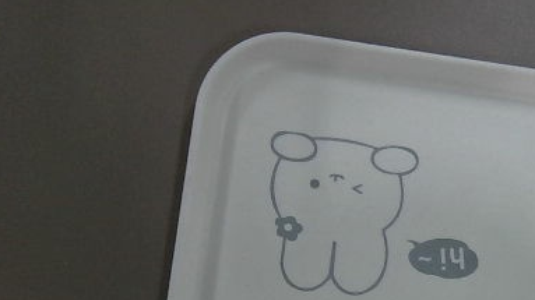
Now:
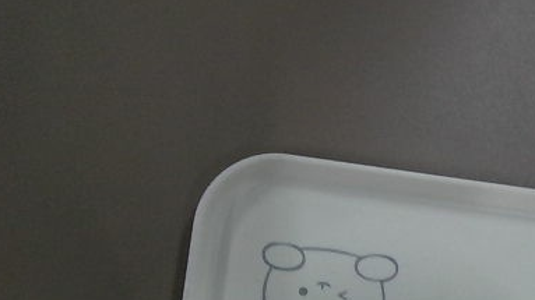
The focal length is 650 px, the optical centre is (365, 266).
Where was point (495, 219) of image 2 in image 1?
[525, 109]
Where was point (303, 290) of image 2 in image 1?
[315, 183]
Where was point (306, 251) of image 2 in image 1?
[318, 141]
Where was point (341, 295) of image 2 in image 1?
[356, 188]
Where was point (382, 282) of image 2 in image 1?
[400, 175]
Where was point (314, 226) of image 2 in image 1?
[327, 113]
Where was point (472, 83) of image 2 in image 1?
out of view
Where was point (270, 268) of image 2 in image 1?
[279, 158]
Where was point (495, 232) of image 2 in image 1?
[525, 123]
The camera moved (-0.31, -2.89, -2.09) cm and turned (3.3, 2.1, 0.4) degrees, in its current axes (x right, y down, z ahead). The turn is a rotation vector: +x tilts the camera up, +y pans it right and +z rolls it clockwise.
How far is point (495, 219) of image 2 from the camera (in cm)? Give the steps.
Match in image 1: (525, 109)
Lens distortion: small
Corrected for the turn = (525, 109) rotated by (-3.3, -2.1, -0.4) degrees = (497, 148)
Parallax in y = 148 - 219 = -71 px
Pixels from centre = 148 - 266 = -118 px
Depth = (focal length × move down - pixels from centre × move ahead) / parallax = (650 × (-2.89) - (-118) × (-2.09)) / (-71) = (-1878.5 - 246.62) / (-71) = -2125.12 / (-71) = 29.9 cm
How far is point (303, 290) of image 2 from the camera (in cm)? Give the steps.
Match in image 1: (315, 183)
Lens distortion: small
Corrected for the turn = (315, 183) rotated by (-3.3, -2.1, -0.4) degrees = (291, 221)
Parallax in y = 221 - 290 = -69 px
Pixels from centre = 221 - 266 = -45 px
Depth = (focal length × move down - pixels from centre × move ahead) / parallax = (650 × (-2.89) - (-45) × (-2.09)) / (-69) = (-1878.5 - 94.05) / (-69) = -1972.55 / (-69) = 28.6 cm
